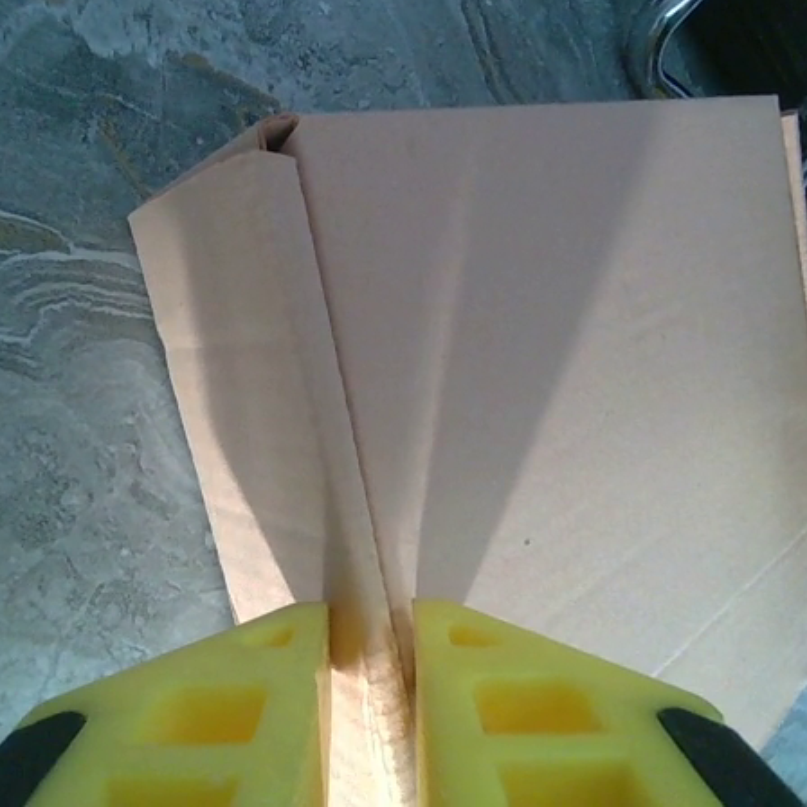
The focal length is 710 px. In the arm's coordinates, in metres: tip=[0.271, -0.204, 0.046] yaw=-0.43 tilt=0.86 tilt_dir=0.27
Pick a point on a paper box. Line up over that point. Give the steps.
Paper box: at (487, 352)
Going straight down, the gripper lands at: (364, 641)
Error right in the picture: about 0.014 m
Error up in the picture: about 0.038 m
Picture right, in the arm's axes = (cos(yaw), sin(yaw)) = (cos(-0.43), sin(-0.43)) = (0.909, -0.417)
Picture up, in the arm's axes = (-sin(yaw), cos(yaw)) = (0.417, 0.909)
Move = error right * picture right + error up * picture up = 0.014 * (0.909, -0.417) + 0.038 * (0.417, 0.909) = (0.029, 0.029) m
New position = tip + move = (0.271, -0.204) + (0.029, 0.029) = (0.300, -0.175) m
Distance to move = sqrt(0.029^2 + 0.029^2) = 0.041 m
Lined up before the move (within 0.02 m)? 0.041 >= 0.02, so no
